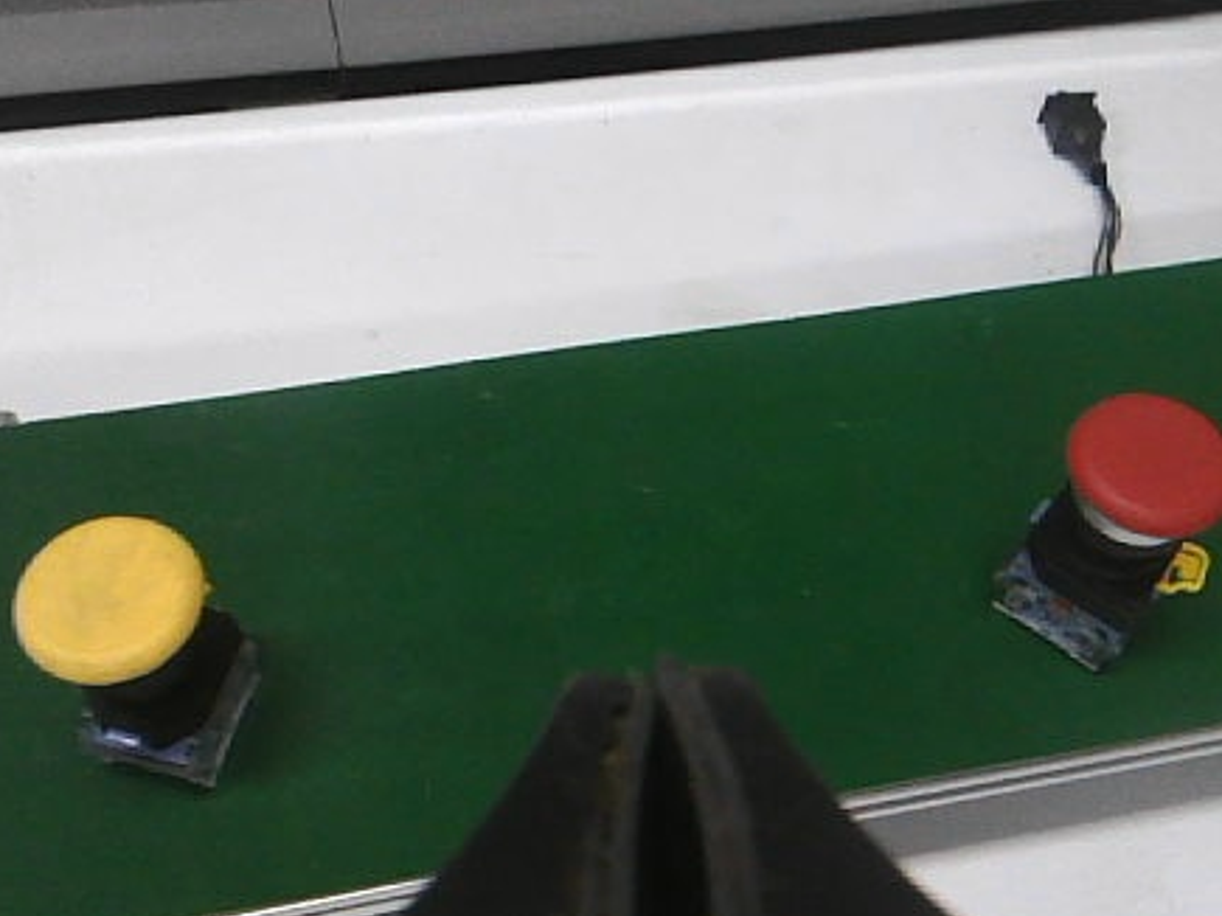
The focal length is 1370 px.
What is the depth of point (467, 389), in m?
0.40
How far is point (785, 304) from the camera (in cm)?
51.2
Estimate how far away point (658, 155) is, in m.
0.55
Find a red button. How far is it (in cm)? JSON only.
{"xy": [1153, 465], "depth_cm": 32.1}
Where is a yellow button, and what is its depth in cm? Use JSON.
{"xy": [110, 599], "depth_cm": 29.3}
